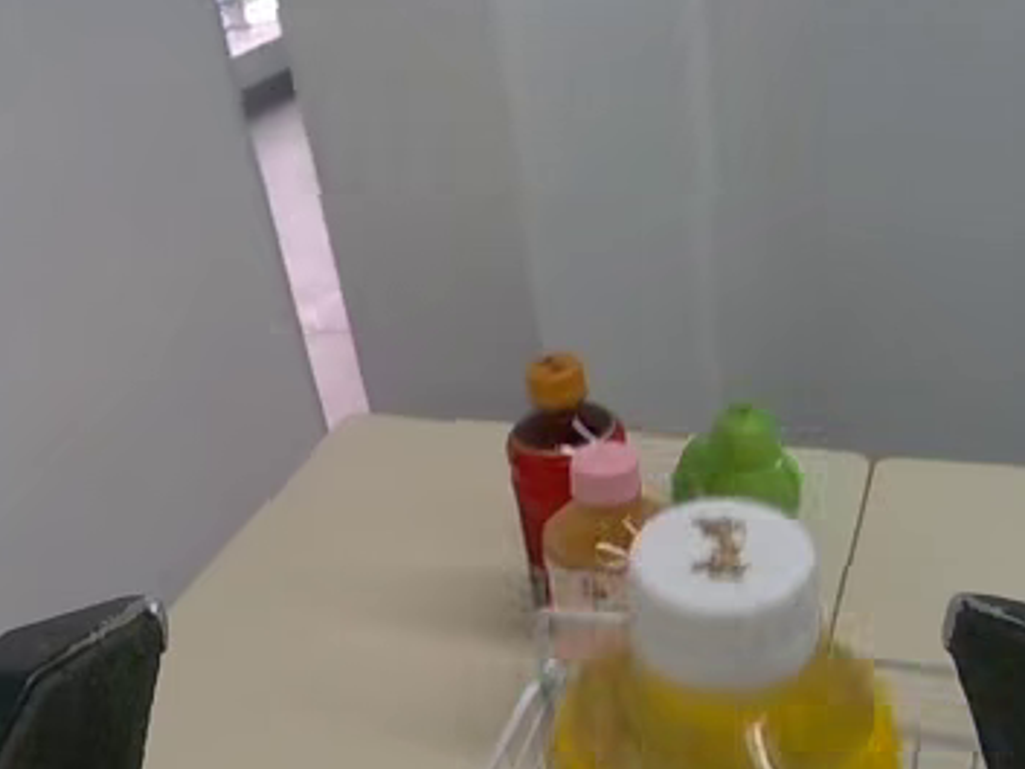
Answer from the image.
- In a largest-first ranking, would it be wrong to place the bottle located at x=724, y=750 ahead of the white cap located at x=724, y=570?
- no
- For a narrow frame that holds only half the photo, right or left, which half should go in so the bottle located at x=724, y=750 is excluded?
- left
